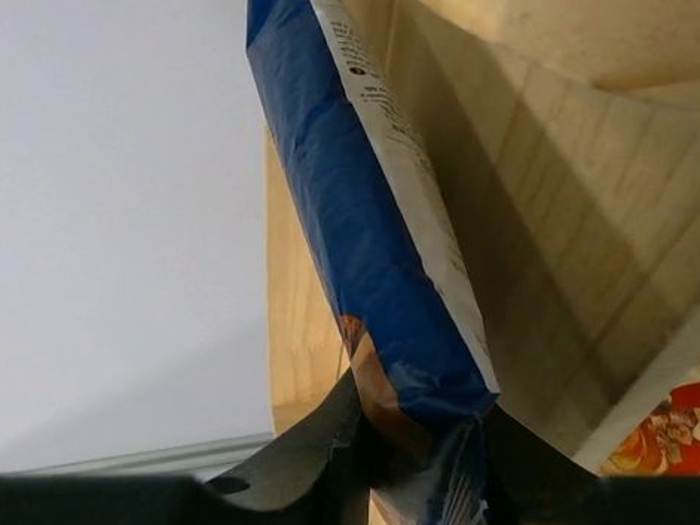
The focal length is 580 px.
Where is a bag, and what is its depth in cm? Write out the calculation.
Position in the image: (372, 213)
Edges: (322, 281), (455, 242)
Size in the image = √((455 − 322)² + (281 − 242)²) = 139 px
True size ≈ 2.9 cm
Distance from the camera = focal length × true size ÷ size in the image = 580 × 2.9 ÷ 139 = 12.1 cm
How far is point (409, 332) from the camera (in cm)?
10.5
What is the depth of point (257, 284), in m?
0.602
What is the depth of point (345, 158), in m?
0.127
